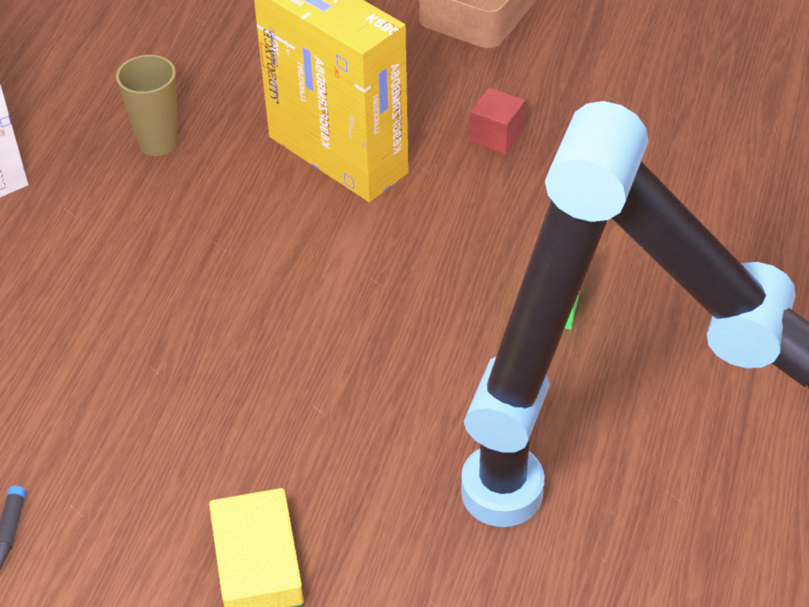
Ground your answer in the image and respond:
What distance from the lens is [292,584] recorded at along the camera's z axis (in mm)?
1388

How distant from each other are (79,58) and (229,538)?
30.65 inches

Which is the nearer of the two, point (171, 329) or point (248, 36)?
point (171, 329)

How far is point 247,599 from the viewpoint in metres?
1.387

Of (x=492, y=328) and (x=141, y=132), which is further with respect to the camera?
(x=141, y=132)

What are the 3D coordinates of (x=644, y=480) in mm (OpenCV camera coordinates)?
(235, 173, 1506)

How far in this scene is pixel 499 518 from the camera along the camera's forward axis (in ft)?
4.780

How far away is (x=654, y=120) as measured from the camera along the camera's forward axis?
1848 mm

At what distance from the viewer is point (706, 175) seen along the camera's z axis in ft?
5.852

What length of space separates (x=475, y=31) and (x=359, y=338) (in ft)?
1.645

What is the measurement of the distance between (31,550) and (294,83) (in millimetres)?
596

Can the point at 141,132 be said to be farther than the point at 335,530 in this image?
Yes

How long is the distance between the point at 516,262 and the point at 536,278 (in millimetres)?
479

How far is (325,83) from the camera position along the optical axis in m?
1.681

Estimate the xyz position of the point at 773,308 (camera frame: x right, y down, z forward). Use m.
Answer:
(0.301, 0.004, 1.253)

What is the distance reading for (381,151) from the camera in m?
1.724

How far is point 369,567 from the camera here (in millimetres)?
1445

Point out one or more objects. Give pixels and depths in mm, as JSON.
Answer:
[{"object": "cube", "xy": [497, 120], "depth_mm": 1780}, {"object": "sponge", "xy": [256, 550], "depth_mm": 1412}]
